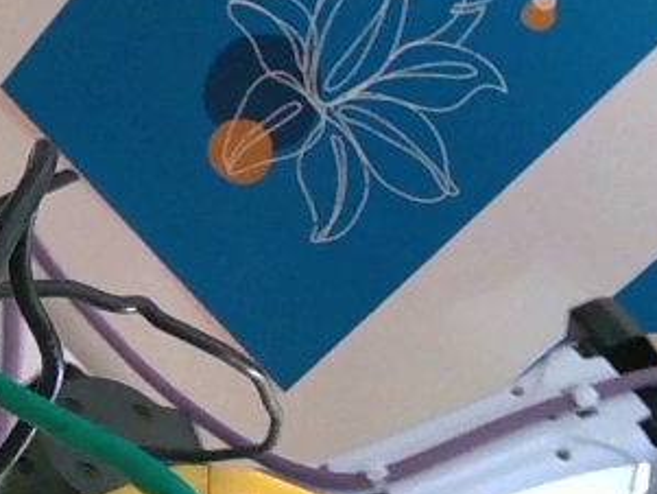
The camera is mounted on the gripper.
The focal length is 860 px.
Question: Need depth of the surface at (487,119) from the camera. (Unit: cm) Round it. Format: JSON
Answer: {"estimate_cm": 75}

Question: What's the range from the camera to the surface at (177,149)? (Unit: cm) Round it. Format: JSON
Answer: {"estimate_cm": 80}

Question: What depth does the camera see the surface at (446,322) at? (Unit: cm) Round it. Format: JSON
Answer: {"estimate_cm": 79}

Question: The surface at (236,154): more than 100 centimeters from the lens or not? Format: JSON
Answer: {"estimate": false}

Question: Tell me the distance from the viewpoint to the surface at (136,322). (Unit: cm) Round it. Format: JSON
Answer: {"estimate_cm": 84}

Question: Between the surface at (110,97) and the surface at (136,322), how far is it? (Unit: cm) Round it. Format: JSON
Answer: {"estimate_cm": 22}

